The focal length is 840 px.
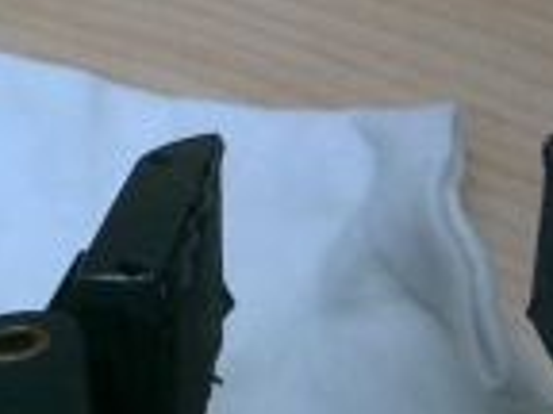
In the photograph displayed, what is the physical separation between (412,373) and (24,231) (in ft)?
0.262

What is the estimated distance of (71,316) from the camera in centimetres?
7.3

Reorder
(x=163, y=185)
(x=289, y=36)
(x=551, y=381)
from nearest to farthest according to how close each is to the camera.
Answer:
1. (x=163, y=185)
2. (x=551, y=381)
3. (x=289, y=36)

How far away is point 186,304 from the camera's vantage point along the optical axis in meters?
0.080

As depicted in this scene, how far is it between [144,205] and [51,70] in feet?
0.348

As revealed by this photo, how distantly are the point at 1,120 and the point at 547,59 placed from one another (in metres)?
0.117

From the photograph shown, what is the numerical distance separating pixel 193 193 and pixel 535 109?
105 mm

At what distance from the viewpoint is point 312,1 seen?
7.40 inches

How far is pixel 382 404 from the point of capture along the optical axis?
0.148 m

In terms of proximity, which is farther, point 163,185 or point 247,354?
point 247,354

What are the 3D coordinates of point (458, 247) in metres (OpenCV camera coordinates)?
(0.034, 0.007, 0.157)

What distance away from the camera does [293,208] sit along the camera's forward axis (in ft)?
0.535

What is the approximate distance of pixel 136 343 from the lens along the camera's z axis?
2.85 inches

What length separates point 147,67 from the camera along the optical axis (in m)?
0.186

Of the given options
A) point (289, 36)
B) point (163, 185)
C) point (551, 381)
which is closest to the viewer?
point (163, 185)

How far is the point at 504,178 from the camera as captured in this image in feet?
0.539

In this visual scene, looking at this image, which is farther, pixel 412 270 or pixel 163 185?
pixel 412 270

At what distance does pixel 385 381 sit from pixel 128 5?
104 mm

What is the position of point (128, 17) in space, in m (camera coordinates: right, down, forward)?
(-0.034, -0.044, 0.192)

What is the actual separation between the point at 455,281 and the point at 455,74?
47mm

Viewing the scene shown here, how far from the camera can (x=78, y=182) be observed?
171mm

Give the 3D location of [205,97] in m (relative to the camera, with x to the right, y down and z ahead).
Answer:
(-0.015, -0.024, 0.181)
